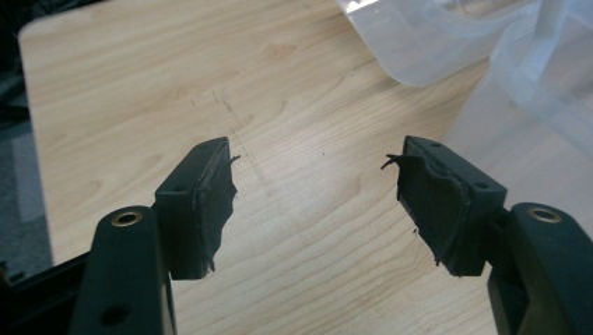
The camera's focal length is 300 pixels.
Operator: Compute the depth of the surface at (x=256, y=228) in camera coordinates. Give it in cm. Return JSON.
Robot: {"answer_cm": 22}
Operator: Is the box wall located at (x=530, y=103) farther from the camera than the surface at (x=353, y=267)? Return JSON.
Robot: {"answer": false}
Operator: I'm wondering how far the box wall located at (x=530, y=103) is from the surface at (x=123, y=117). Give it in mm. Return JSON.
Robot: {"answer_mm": 302}
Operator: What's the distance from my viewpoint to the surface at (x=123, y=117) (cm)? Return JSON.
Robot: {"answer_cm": 27}
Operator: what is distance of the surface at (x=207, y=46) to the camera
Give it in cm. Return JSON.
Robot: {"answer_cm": 32}
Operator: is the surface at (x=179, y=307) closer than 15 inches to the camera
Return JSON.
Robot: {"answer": true}
